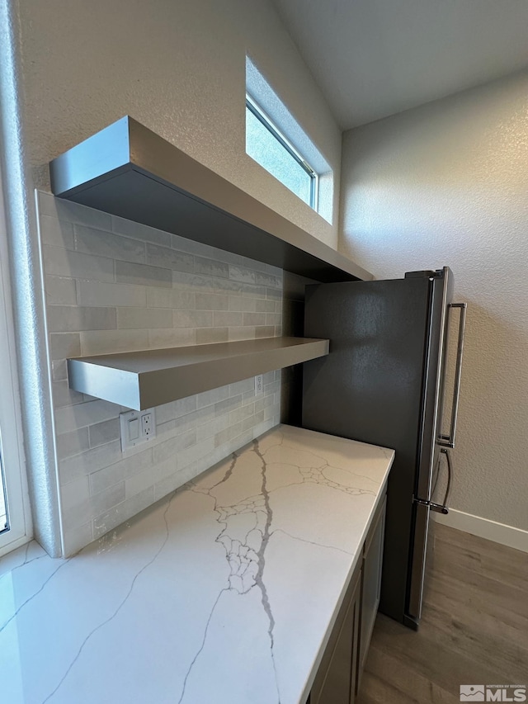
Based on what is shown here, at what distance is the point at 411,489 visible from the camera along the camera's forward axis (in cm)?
140

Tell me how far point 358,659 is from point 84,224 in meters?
1.70

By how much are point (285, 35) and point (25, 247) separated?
179 cm

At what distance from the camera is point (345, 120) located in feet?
7.24

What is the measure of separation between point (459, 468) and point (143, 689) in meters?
2.28

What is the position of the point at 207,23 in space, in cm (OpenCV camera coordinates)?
(-21, -124, 110)

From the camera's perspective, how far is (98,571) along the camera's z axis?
2.47ft

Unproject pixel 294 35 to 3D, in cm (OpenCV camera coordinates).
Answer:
(17, -169, 157)

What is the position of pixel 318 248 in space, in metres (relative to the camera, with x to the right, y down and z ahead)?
(0.23, -0.43, 1.23)

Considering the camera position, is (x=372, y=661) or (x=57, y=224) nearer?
(x=57, y=224)

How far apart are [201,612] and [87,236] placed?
958 millimetres

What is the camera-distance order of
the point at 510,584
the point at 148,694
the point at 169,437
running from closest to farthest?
the point at 148,694 < the point at 169,437 < the point at 510,584

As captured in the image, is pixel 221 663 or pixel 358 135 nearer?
pixel 221 663

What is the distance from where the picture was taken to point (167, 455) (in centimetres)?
107

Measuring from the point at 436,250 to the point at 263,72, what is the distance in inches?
60.0

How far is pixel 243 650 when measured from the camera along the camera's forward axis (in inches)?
22.5

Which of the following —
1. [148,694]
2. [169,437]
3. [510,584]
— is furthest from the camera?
[510,584]

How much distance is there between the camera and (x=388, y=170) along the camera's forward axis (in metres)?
2.19

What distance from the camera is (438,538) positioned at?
2.09 metres

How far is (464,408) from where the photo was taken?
206cm

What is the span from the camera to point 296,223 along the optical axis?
5.94 ft

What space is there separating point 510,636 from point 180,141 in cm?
261
